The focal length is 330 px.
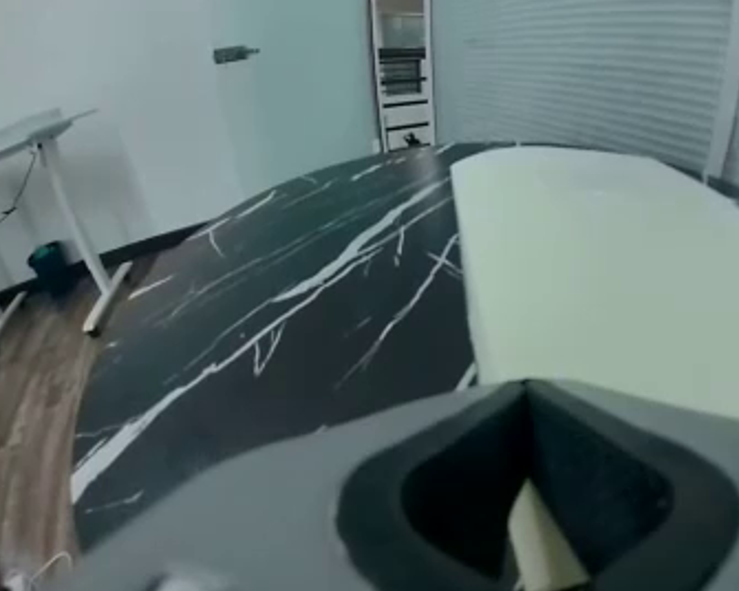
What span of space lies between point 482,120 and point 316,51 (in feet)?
4.041

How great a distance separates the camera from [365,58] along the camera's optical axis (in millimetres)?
1709

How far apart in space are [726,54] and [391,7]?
7.300 feet

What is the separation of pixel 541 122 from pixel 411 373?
777 mm

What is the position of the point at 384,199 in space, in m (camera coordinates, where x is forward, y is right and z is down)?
(0.424, 0.016, -0.121)

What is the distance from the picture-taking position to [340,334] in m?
0.247

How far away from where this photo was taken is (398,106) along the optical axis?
2.162m

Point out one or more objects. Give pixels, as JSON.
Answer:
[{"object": "small desk", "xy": [5, 157]}, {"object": "folder", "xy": [676, 287]}]

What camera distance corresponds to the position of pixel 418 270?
28.6 centimetres

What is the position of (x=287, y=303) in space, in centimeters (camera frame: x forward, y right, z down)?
(28.9, -6.6, 0.7)

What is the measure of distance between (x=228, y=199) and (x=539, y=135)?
1758 mm

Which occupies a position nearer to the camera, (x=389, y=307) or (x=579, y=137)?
(x=389, y=307)

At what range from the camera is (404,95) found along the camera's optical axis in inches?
83.77

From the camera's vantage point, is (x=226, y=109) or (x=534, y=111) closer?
(x=534, y=111)

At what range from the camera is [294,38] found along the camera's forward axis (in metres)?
1.531

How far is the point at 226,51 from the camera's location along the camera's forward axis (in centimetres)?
146.0

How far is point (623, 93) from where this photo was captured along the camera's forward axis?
0.431 m

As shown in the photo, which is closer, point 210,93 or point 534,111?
point 534,111
